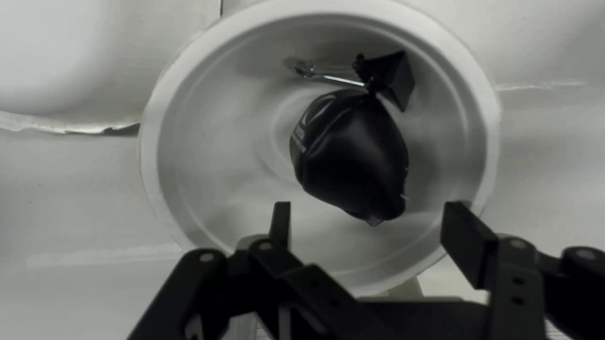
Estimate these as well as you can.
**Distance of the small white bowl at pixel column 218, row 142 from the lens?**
The depth is 0.182 meters.

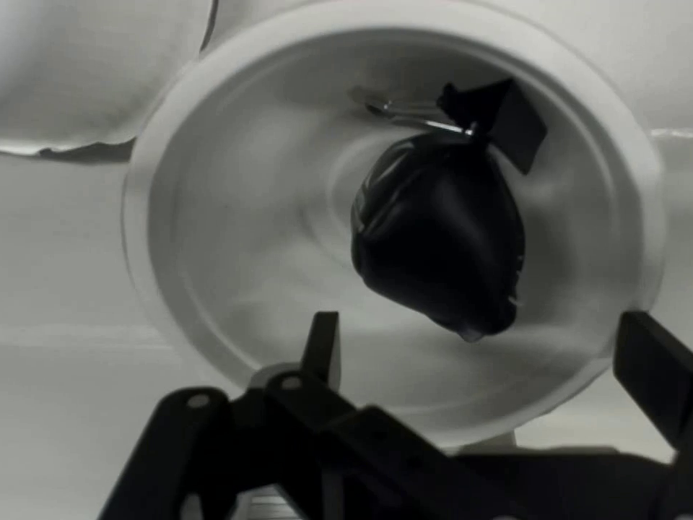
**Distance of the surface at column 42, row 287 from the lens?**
The depth is 0.246 meters.

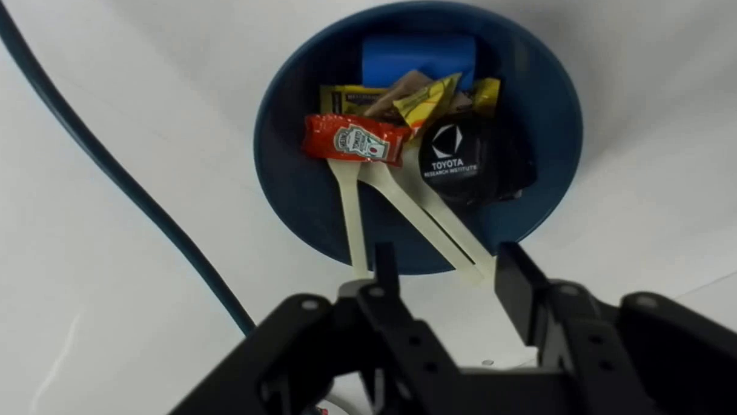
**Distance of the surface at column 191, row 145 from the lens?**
The depth is 0.317 meters.

